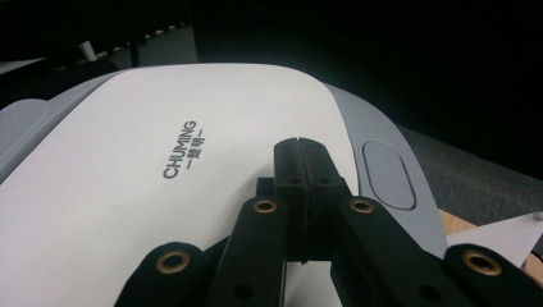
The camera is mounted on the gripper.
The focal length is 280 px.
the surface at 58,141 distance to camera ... 13.2 centimeters
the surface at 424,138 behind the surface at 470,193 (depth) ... 21.4 centimeters
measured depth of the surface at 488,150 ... 118.5 centimeters
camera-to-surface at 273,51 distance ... 129.3 centimeters
